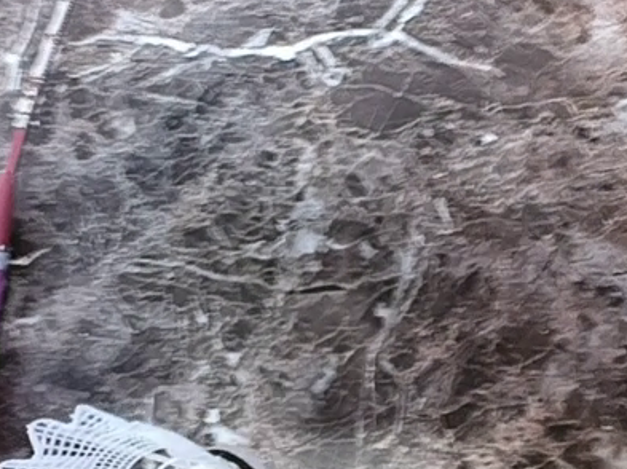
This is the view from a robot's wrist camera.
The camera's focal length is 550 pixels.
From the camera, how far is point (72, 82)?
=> ~271 mm.
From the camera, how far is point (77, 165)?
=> ~256 mm.
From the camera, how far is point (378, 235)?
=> ~195 mm.
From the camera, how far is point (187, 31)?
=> ~248 mm.
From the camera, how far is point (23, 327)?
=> ~247 mm.
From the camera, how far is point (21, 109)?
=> ~284 mm.
